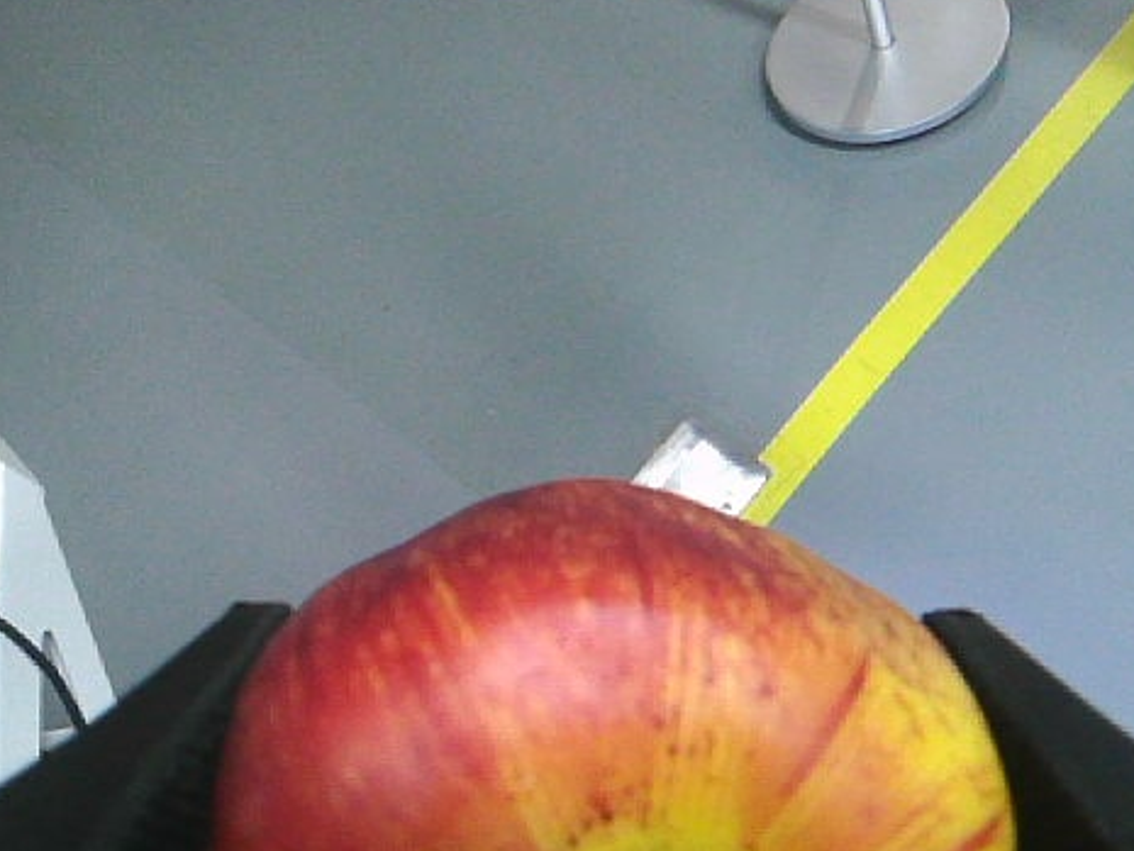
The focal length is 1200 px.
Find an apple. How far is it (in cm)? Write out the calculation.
Pixel: (596, 754)
Endpoints: (225, 748), (991, 748)
Size in the image = 991 - 225 = 766 px
True size ≈ 6.2 cm
Distance = focal length × true size / size in the image = 1200 × 6.2 / 766 = 9.7 cm
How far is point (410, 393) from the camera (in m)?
1.43
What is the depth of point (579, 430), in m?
1.32
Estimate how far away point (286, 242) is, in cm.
163.8
